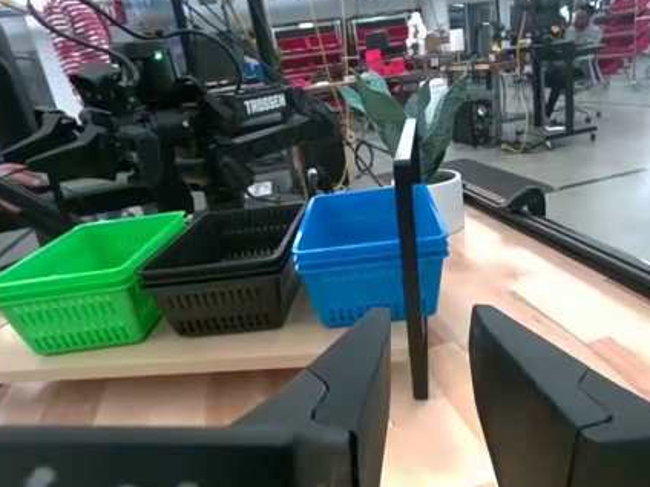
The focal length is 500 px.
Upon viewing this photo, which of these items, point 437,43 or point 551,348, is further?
point 437,43

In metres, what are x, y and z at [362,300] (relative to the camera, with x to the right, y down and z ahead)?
(0.030, 0.044, 0.380)

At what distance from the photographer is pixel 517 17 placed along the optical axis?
3.616m

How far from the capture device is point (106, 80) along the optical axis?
55.7cm

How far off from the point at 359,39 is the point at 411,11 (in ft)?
1.444

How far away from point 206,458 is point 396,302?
351 mm

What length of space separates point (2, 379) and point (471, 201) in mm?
622

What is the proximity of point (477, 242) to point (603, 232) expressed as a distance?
2.242m

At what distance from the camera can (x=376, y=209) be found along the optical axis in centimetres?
50.0

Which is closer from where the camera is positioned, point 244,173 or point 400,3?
point 244,173

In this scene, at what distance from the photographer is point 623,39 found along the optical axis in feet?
12.172

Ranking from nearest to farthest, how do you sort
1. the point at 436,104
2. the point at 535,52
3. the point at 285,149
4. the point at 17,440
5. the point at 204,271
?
1. the point at 17,440
2. the point at 204,271
3. the point at 436,104
4. the point at 285,149
5. the point at 535,52

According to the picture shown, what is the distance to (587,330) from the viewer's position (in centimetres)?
40.9

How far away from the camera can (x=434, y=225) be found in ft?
1.303

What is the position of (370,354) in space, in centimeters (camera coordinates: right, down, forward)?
(0.7, 1.8, 7.8)

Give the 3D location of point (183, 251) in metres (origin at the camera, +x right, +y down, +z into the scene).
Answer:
(-0.126, 0.008, 0.464)

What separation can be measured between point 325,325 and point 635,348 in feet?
0.826

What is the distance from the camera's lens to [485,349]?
89 mm

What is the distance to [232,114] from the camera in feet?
2.301

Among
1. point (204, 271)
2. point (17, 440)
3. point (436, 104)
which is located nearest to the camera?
point (17, 440)

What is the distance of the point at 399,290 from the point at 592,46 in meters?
4.142

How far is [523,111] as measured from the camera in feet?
12.916

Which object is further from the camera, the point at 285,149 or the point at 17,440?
the point at 285,149
